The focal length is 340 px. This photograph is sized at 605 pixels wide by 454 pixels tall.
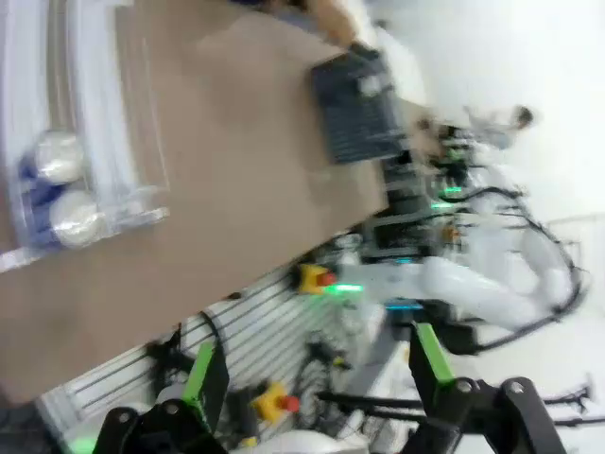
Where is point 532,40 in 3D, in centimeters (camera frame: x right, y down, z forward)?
(262.6, -219.8, 284.1)

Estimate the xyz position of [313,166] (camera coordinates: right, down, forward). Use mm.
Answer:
(26, -161, 828)

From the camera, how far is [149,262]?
0.442m

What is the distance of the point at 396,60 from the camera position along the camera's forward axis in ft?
7.812

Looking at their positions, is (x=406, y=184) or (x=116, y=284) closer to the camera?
(x=116, y=284)

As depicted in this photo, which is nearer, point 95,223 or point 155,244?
point 95,223

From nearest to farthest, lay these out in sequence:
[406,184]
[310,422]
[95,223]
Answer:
[95,223] → [310,422] → [406,184]

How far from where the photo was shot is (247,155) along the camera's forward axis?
0.633m

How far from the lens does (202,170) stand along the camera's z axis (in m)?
0.540

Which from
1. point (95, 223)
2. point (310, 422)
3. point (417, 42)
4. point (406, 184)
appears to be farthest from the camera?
point (417, 42)

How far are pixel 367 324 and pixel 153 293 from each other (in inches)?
35.72

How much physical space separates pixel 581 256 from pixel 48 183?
14.353 ft

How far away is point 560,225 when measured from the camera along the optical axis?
10.242 feet

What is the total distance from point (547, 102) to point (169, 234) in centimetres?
410.9

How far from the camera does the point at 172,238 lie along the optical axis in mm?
479

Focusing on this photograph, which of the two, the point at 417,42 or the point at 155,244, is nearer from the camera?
the point at 155,244

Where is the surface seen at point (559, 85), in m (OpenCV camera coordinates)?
(2.864, -1.643, 2.812)

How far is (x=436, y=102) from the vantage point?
372.6cm

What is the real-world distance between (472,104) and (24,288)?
422.9 centimetres

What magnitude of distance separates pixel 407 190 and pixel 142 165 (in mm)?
2588

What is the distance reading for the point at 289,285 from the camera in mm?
910

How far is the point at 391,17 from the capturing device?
3.727 m

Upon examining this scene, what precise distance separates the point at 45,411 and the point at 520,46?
4561 mm
